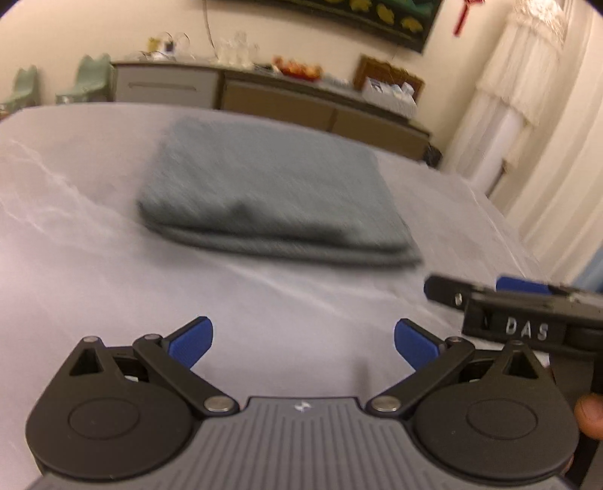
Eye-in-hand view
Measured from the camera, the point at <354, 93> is 140.0 cm away.
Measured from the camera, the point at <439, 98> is 161.6 cm away.
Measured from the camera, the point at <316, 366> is 18.4 cm away.
